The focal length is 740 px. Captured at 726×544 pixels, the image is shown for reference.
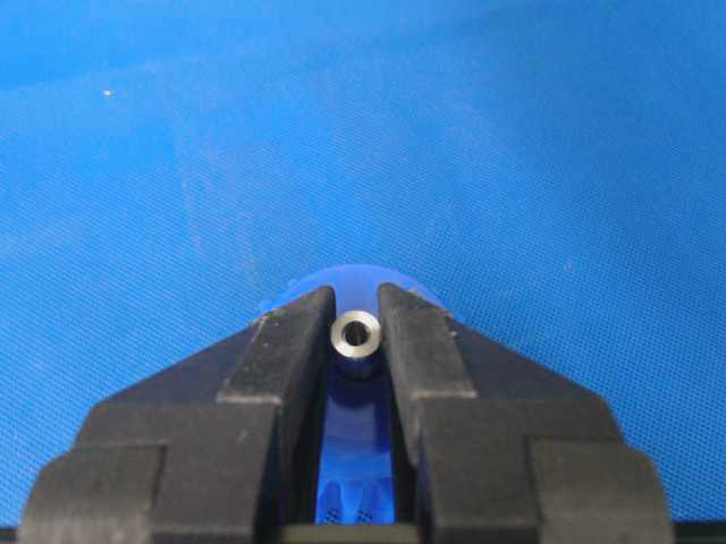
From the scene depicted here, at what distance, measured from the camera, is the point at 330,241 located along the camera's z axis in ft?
0.77

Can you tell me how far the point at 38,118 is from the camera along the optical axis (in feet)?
0.84

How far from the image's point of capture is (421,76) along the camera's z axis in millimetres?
272

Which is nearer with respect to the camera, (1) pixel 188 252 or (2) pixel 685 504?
(2) pixel 685 504

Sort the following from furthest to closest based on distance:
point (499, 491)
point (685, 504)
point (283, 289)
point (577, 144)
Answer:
point (577, 144) > point (283, 289) > point (685, 504) > point (499, 491)

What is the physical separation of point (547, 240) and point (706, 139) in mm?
77

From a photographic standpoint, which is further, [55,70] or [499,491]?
[55,70]

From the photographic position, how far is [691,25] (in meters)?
0.29

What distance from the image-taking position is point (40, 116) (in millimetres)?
256

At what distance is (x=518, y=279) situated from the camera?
9.07 inches

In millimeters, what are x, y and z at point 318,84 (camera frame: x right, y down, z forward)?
(-15, -72, 268)

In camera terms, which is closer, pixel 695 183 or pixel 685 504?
pixel 685 504

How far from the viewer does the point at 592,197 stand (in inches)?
9.73

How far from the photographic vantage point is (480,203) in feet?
0.80

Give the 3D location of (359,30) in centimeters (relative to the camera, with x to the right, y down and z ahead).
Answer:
(0.0, -9.7, 28.3)

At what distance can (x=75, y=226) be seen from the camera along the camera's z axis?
0.767ft

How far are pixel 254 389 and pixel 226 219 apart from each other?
0.501ft

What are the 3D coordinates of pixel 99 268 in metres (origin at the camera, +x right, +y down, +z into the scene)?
(-0.080, -0.004, 0.226)

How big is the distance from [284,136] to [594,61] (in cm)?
12.2

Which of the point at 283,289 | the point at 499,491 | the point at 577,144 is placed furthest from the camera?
the point at 577,144

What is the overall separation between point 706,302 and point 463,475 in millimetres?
183

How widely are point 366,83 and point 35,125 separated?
11.7 cm

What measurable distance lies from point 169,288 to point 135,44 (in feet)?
0.35
